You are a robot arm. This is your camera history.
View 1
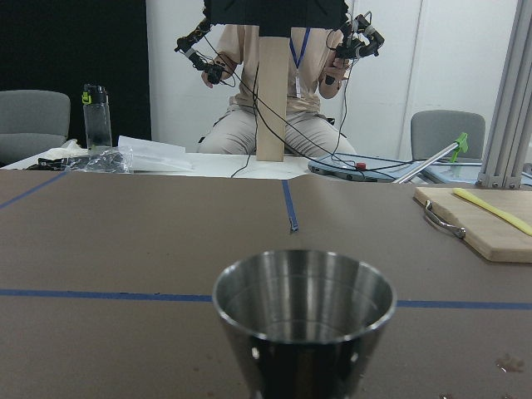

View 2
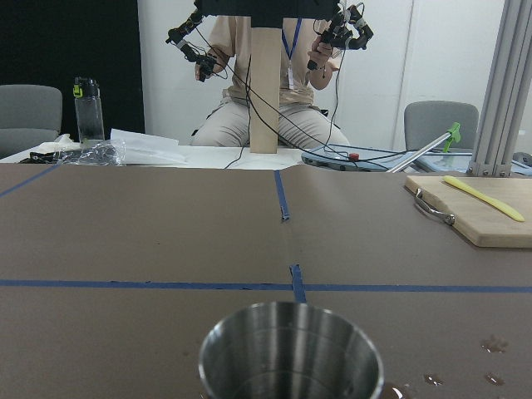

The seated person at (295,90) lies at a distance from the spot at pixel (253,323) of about 5 feet.
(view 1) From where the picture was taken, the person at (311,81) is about 6 feet away.
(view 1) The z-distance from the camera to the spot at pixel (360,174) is 4 feet.
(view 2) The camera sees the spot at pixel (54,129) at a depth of 7 feet.
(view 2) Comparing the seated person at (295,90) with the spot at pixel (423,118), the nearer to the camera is the seated person at (295,90).
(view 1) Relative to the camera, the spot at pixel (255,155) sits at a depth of 5 feet.
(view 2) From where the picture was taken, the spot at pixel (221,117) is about 5 feet away.
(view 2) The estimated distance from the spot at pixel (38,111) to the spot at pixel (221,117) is 4 feet.
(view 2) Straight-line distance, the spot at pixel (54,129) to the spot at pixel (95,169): 6 feet.
